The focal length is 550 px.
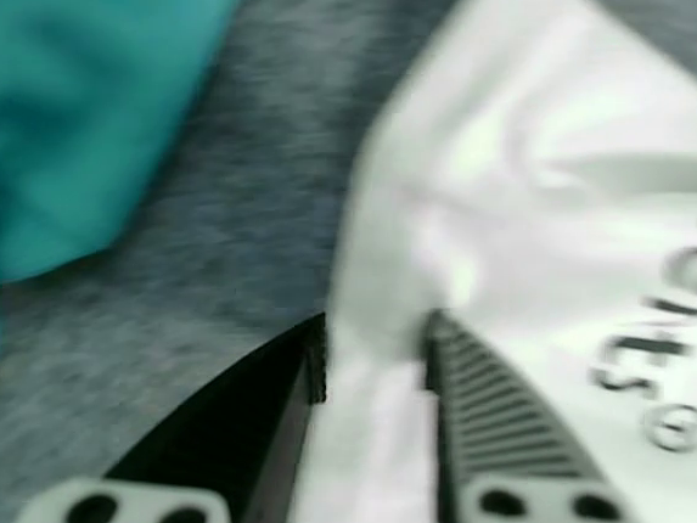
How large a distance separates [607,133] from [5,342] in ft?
0.437

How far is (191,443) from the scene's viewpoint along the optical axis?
3.51 inches

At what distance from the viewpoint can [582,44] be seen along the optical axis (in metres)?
0.104

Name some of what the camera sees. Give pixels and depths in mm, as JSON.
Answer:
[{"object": "white fabric", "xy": [547, 200], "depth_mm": 112}]

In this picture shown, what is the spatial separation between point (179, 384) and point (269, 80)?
6.9 cm

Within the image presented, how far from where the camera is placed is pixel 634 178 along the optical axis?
0.112m

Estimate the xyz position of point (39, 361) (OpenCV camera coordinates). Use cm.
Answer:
(-6.8, 2.2, 12.2)

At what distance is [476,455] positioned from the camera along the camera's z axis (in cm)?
8.6

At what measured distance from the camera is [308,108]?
0.103 meters

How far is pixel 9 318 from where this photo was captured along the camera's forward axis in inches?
4.69

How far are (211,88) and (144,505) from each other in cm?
7.2

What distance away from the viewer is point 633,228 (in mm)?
114

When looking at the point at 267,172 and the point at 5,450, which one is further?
the point at 5,450

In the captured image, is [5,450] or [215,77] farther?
[5,450]

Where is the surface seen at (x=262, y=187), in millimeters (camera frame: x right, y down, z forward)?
(-17, -15, 109)

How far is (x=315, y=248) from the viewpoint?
0.113 m
